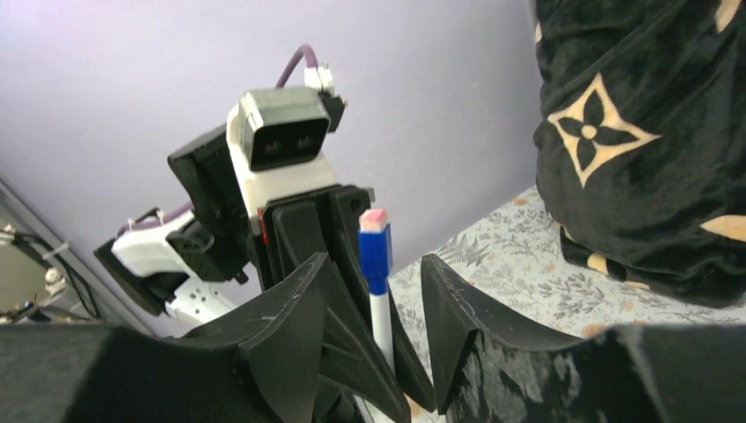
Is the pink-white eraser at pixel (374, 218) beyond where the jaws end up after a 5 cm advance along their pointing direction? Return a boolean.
false

